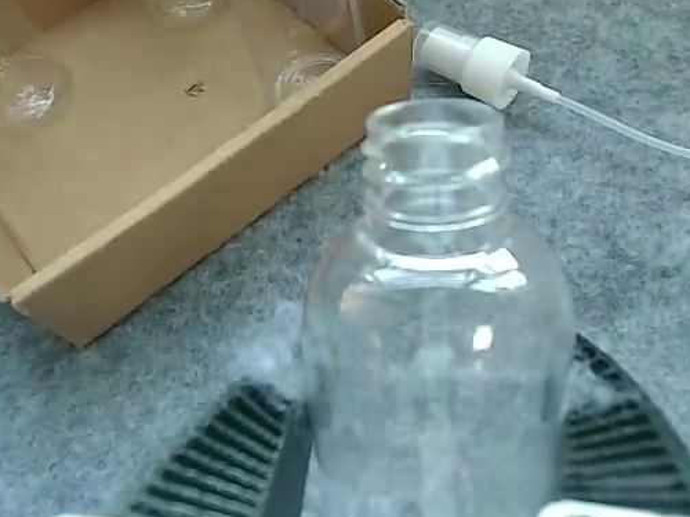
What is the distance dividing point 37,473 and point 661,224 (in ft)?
0.704

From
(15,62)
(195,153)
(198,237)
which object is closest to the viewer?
(198,237)

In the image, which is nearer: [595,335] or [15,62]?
[595,335]

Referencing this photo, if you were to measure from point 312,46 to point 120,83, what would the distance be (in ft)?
0.268

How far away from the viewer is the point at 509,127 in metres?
0.233

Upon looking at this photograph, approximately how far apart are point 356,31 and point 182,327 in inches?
4.88

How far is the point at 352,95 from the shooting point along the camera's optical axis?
8.30 inches

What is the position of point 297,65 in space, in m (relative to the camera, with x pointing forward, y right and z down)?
(0.257, -0.020, -0.079)

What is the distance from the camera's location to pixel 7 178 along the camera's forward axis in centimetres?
24.7

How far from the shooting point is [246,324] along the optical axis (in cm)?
20.8

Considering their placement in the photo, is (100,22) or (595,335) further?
(100,22)

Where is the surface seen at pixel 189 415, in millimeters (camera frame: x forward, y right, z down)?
(196, -48, 49)

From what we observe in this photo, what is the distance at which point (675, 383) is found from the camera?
18.3cm

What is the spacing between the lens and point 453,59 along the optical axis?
0.761 feet

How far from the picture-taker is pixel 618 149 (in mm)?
223

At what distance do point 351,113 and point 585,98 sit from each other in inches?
3.60

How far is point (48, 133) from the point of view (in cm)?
25.5

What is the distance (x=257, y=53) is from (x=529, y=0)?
0.383ft

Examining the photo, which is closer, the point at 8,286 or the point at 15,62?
the point at 8,286

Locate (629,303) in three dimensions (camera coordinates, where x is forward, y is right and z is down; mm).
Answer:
(196, 90, 14)

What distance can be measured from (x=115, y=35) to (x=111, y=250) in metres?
0.139

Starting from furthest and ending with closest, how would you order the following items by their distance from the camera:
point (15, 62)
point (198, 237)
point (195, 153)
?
point (15, 62)
point (195, 153)
point (198, 237)

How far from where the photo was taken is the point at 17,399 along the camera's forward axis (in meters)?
0.206
